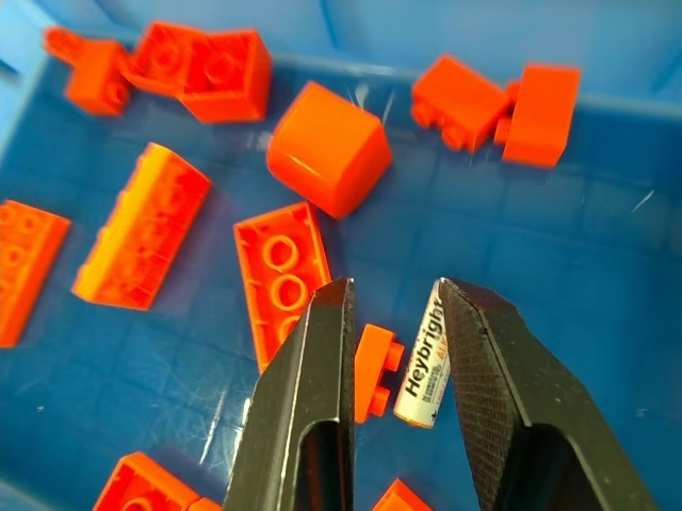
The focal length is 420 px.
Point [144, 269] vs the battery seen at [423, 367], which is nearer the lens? battery seen at [423, 367]
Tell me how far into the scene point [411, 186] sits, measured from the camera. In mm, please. 166
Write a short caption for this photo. Gripper reaching into a blue bin
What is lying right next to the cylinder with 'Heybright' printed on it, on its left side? A small orange toy brick
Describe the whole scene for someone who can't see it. A blue plastic bin holds scattered orange-red toy bricks, some joined together and some turned so their undersides show. Among them is a small white battery labelled 'Heybright'. Two dark gripper jaws reach in from the bottom of the view, on either side of the battery and a small brick.
